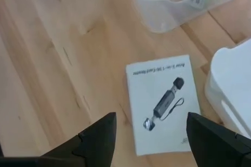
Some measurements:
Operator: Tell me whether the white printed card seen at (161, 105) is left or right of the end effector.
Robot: right
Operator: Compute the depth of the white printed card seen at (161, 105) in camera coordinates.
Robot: 21.9 centimeters
